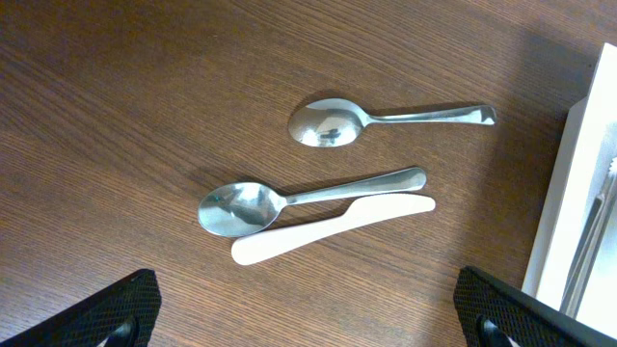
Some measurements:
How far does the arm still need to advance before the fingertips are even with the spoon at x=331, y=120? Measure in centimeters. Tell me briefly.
19.0 cm ahead.
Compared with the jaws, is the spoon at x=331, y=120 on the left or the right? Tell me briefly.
Should be right.
